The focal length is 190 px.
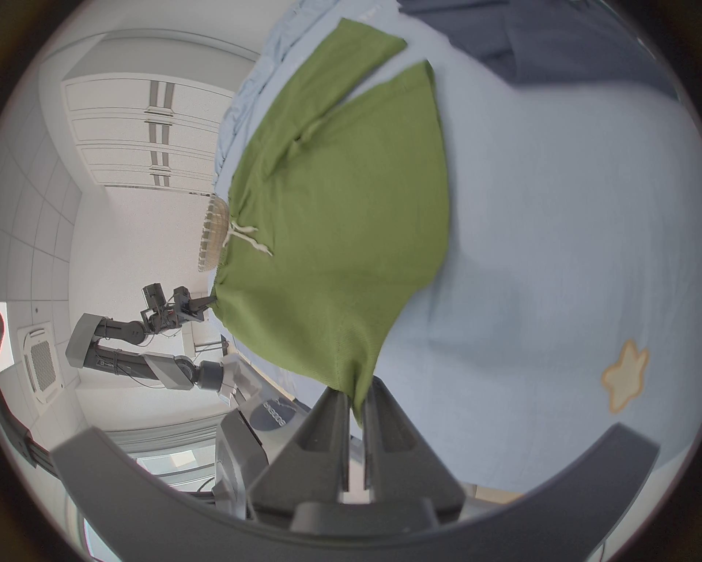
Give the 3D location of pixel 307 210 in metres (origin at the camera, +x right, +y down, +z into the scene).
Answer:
(-0.045, -0.075, 0.192)

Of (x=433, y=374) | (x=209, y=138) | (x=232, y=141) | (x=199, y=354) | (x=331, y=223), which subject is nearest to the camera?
(x=433, y=374)

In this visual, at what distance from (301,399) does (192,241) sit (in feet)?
10.69

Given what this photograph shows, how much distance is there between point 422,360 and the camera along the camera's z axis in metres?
0.11

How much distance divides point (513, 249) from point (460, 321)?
0.05m

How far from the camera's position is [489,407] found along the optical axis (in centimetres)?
8.2

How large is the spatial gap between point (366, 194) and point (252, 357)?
389 millimetres

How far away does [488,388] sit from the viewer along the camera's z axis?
0.274ft

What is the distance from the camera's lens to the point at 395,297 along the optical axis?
0.384 feet

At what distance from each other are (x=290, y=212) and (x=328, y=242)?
83 millimetres

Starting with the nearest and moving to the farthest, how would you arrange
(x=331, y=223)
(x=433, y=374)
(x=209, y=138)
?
1. (x=433, y=374)
2. (x=331, y=223)
3. (x=209, y=138)

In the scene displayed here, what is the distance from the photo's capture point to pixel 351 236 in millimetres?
152

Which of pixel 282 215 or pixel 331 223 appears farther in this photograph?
pixel 282 215

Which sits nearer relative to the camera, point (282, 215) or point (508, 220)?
point (508, 220)

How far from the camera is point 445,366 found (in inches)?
4.04

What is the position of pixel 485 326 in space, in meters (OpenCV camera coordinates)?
(0.074, 0.025, 0.088)

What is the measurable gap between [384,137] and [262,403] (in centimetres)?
39.4

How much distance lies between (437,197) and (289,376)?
0.883 ft

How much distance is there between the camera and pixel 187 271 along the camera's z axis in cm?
247.9

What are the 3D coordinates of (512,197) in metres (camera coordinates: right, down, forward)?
(0.086, -0.044, 0.075)

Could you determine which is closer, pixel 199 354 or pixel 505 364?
pixel 505 364

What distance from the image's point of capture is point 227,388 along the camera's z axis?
41.4 centimetres

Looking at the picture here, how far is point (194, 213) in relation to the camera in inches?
84.91
